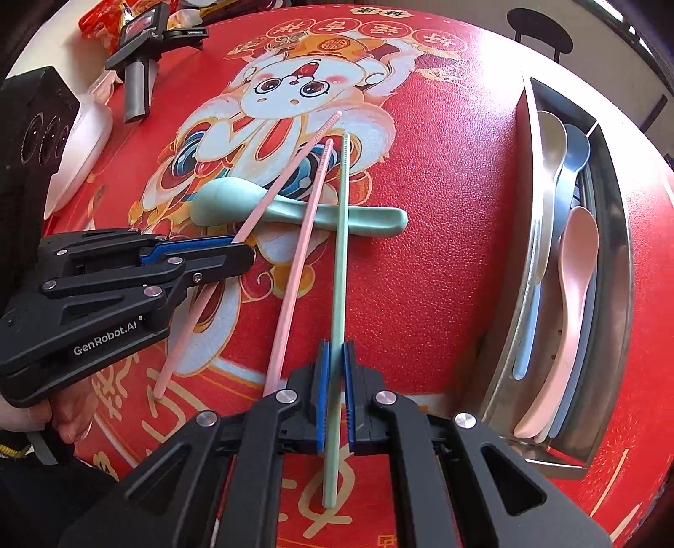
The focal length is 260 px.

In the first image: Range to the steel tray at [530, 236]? About 9.2 centimetres.
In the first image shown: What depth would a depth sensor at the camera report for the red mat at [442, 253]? About 13.7 centimetres.
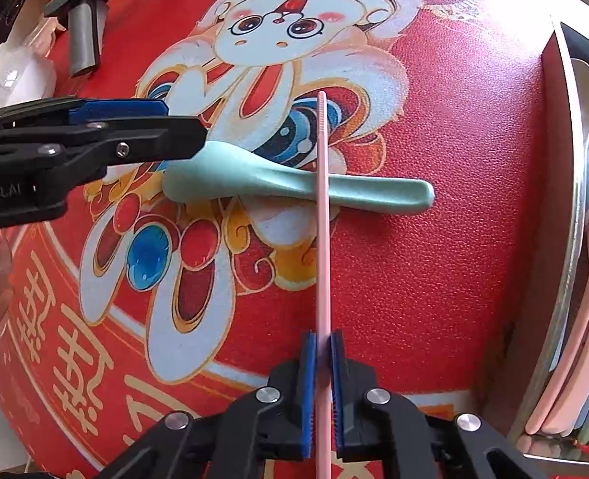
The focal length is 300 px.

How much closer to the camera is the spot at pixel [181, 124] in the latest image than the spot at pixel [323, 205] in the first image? 3.8 centimetres.
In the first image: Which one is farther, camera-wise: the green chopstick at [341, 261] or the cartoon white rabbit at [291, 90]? The cartoon white rabbit.
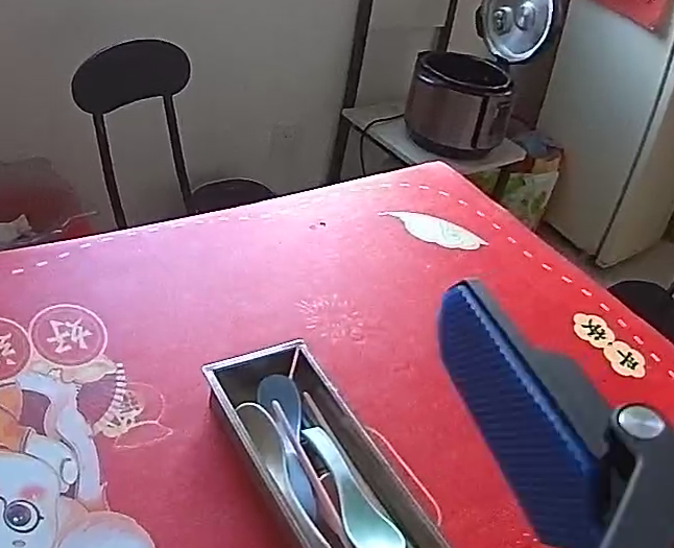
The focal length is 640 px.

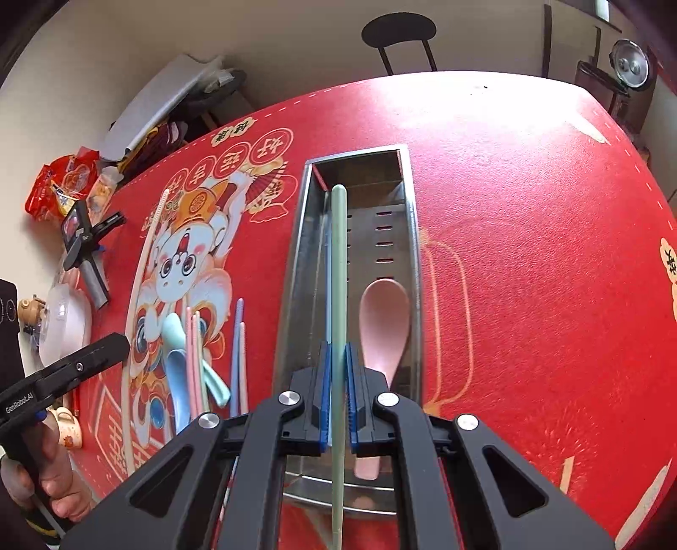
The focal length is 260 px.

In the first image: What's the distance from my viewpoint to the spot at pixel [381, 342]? About 13.0 centimetres.
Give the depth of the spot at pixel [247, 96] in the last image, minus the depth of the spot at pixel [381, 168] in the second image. 79.3 centimetres.
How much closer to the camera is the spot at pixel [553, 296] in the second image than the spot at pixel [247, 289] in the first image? 6.9 centimetres.
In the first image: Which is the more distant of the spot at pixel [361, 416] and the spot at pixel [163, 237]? The spot at pixel [163, 237].
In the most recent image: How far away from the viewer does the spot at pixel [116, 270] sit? About 37.7 centimetres.
